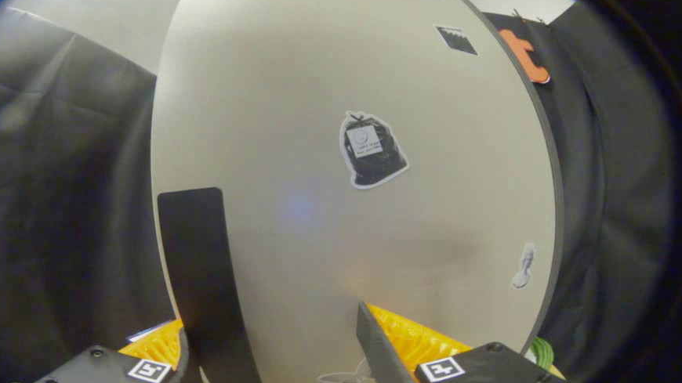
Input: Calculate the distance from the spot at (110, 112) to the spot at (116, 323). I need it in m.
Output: 0.84
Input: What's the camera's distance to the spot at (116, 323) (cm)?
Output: 47
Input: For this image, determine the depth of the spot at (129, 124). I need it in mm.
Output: 678
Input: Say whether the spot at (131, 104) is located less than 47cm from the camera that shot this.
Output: Nope
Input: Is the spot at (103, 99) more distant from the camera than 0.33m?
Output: Yep
